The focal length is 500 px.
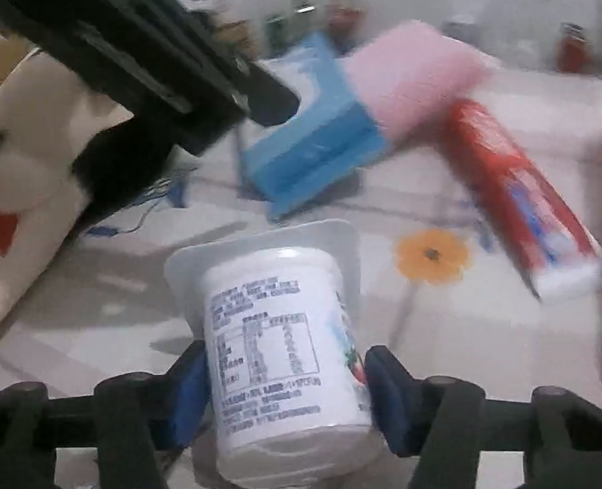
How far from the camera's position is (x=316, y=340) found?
0.11m

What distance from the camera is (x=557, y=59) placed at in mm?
1226

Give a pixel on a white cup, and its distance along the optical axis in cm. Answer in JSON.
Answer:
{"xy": [280, 344], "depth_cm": 11.2}

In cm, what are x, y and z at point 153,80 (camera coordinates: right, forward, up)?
(-4.0, 12.7, 4.5)

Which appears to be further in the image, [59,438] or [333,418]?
[333,418]

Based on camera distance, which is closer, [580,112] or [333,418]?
[333,418]

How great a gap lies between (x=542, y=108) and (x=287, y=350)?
327mm

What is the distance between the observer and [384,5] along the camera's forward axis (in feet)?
5.04

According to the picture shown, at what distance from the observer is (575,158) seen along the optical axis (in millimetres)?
295

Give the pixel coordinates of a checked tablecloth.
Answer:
(449, 351)

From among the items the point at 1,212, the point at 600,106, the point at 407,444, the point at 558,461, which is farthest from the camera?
the point at 600,106

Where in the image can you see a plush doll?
(9,202)

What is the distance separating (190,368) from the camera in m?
0.11

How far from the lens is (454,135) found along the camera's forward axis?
0.30 metres

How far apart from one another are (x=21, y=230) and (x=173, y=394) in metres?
0.20

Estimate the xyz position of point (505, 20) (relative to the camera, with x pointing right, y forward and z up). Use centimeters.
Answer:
(67.2, 141.3, 72.5)

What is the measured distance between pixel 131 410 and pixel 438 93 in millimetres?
279

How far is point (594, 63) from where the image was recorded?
136.6 cm

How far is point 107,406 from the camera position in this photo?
8.1cm

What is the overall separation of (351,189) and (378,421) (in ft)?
0.67
